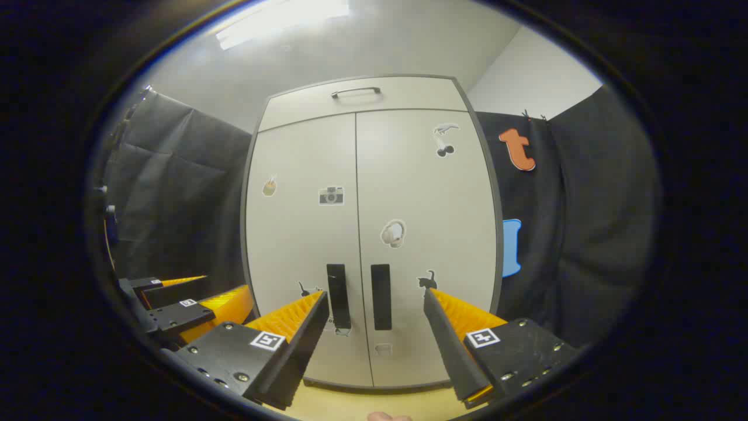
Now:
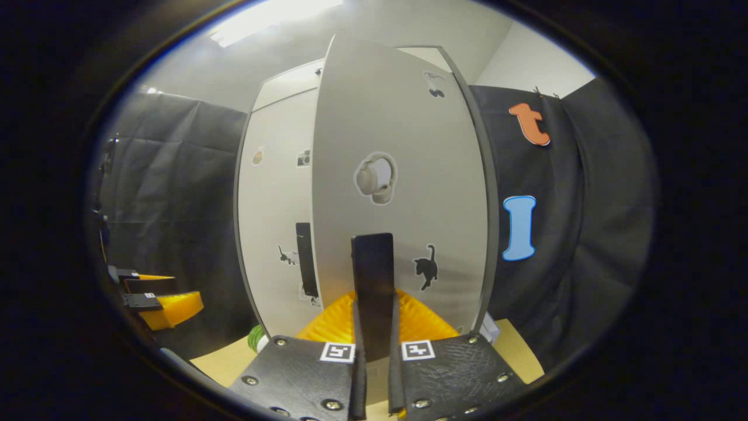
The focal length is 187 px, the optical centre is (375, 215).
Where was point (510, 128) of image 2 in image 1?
[500, 155]
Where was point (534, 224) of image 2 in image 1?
[520, 244]
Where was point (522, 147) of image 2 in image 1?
[509, 173]
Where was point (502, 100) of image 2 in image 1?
[493, 127]
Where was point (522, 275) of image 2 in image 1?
[511, 289]
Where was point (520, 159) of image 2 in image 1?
[507, 185]
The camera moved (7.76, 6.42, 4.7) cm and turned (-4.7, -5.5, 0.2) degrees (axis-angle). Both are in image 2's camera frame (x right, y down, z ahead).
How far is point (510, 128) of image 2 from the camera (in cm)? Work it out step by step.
Match in image 1: (500, 155)
Lens distortion: too large to triangulate
Depth ≈ 71.1 cm
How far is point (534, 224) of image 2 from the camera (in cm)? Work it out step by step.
Match in image 1: (520, 244)
Lens distortion: too large to triangulate
Depth ≈ 66.4 cm
